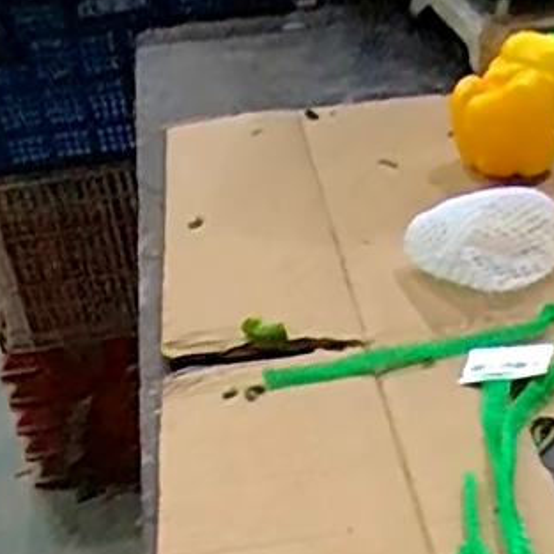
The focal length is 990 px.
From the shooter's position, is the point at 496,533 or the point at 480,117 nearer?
the point at 496,533

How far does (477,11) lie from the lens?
3.660 ft

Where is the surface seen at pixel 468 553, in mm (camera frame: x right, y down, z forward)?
(100, 144, 507)

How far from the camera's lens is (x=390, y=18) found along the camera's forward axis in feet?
4.10

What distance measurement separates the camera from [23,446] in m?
2.01

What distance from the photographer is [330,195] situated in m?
0.89

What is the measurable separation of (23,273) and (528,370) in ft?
4.23

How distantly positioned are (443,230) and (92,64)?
869 millimetres

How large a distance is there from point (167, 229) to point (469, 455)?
39.5cm

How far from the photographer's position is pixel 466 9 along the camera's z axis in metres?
1.14

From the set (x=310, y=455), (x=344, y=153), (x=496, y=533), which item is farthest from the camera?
(x=344, y=153)

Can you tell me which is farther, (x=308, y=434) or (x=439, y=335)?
(x=439, y=335)

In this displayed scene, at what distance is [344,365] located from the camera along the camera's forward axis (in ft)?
2.21

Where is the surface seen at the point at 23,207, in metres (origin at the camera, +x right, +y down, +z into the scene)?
(-0.425, -0.115, 1.668)

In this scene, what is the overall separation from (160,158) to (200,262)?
0.705 ft

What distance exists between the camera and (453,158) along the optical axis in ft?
3.10

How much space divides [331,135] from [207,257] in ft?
0.79

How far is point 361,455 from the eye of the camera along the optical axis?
0.59 meters

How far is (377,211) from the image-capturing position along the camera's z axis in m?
0.86

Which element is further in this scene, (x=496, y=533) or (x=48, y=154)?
(x=48, y=154)

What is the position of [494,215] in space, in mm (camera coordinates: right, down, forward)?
(158, -45, 721)

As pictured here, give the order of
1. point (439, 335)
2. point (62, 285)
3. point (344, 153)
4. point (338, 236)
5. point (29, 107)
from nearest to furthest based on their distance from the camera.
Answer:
point (439, 335), point (338, 236), point (344, 153), point (29, 107), point (62, 285)

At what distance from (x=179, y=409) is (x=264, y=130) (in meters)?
0.43
